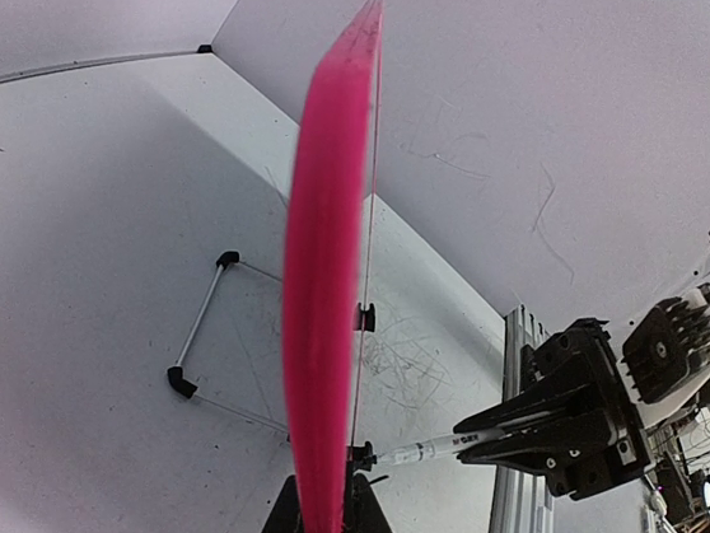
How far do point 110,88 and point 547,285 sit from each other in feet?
2.428

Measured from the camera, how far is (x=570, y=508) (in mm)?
500

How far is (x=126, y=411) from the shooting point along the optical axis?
9.62 inches

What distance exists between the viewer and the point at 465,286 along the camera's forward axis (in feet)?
2.333

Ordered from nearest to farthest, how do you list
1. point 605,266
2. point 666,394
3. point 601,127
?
point 666,394, point 601,127, point 605,266

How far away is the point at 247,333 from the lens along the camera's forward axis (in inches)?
14.04

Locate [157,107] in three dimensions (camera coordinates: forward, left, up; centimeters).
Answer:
(47.1, 24.2, 19.7)

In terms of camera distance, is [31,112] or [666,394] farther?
[31,112]

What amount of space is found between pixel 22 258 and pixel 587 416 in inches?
14.82

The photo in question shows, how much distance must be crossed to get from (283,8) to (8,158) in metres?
0.545

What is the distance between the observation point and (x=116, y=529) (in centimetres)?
19.2

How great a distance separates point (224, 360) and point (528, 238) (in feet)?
1.831

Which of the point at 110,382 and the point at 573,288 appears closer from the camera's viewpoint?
the point at 110,382

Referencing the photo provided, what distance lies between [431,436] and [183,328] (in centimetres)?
27.4

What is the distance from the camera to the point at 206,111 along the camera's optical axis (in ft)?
1.762

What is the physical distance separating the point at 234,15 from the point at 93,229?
57.2 cm

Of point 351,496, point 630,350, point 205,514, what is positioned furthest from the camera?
point 205,514

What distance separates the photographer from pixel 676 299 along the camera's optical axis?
154 mm

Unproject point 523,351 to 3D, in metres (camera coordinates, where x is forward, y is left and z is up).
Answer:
(0.663, -0.276, -0.138)

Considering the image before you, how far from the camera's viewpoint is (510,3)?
0.548 m

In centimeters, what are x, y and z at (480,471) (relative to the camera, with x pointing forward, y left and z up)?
(43.8, -14.3, -22.9)

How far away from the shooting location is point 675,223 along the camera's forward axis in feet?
1.946

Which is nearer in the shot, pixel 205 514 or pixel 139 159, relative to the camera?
pixel 205 514
